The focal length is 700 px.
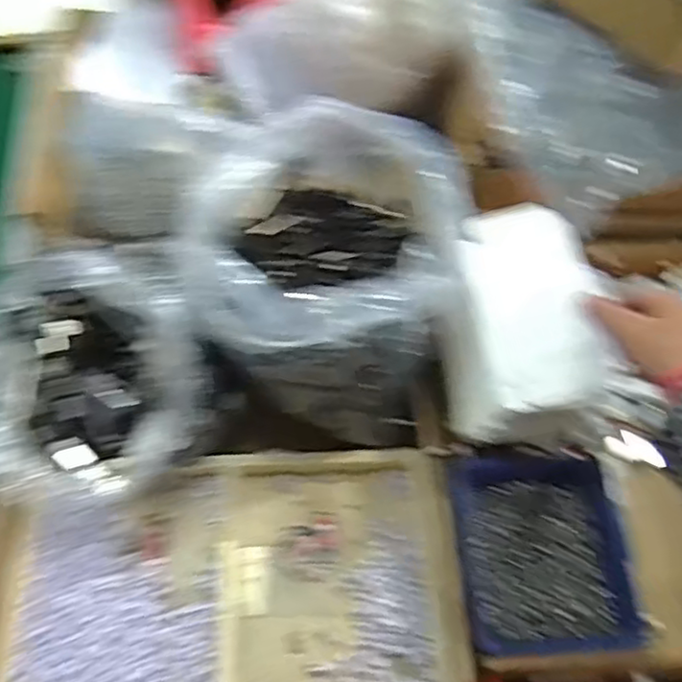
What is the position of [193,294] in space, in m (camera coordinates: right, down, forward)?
(-0.111, -0.035, 0.526)

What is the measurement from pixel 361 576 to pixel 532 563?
0.133 meters

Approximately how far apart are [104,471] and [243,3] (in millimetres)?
541

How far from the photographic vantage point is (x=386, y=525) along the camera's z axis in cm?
58.6

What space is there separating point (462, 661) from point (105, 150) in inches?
20.06

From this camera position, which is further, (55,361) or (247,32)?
(247,32)

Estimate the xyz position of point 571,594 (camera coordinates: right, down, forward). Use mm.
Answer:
(174, 191, 534)

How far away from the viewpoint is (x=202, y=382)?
0.566 m

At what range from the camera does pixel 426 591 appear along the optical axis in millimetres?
546

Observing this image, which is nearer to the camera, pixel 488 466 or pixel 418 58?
pixel 488 466

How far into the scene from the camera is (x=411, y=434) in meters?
0.587

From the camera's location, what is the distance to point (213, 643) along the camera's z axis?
51.7cm

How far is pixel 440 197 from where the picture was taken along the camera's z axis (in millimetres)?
525

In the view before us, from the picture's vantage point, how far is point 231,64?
81.2cm

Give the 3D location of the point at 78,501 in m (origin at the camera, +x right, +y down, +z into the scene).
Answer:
(-0.211, 0.128, 0.561)

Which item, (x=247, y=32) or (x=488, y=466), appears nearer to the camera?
(x=488, y=466)

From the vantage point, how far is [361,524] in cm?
58.5

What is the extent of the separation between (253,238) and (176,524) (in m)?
0.250

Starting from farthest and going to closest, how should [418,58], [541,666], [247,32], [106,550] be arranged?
1. [247,32]
2. [418,58]
3. [106,550]
4. [541,666]

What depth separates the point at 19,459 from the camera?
0.531 meters

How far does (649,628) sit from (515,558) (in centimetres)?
10.7

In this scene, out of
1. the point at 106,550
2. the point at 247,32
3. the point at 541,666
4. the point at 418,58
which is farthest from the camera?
the point at 247,32

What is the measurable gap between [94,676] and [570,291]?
45.5 cm
